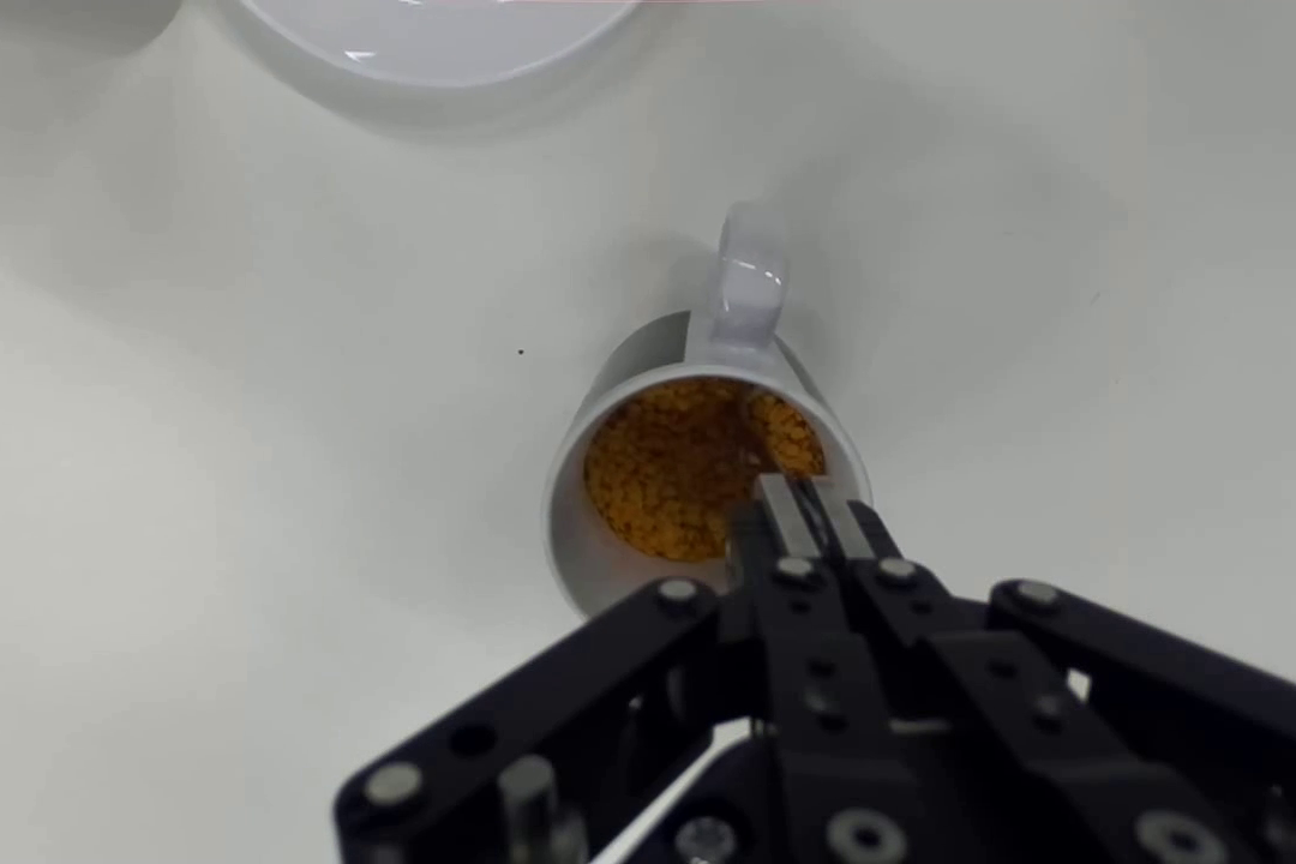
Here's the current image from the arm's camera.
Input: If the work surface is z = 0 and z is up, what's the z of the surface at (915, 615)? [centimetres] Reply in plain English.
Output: It's 19.5 centimetres up.
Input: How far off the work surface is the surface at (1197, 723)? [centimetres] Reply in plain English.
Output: It's 21.0 centimetres up.
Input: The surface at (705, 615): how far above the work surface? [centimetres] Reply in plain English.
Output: It's 19.8 centimetres up.
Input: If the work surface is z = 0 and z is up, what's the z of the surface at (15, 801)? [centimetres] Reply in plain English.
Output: It's 0.0 centimetres up.
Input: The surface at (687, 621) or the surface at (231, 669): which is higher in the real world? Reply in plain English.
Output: The surface at (687, 621) is higher.
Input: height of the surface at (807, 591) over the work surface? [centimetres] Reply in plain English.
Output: Its height is 19.4 centimetres.
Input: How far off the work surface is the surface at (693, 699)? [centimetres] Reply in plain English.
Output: It's 20.0 centimetres up.
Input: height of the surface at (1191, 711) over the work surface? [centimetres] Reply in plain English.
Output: Its height is 20.9 centimetres.
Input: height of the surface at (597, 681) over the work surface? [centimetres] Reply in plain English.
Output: It's 21.4 centimetres up.
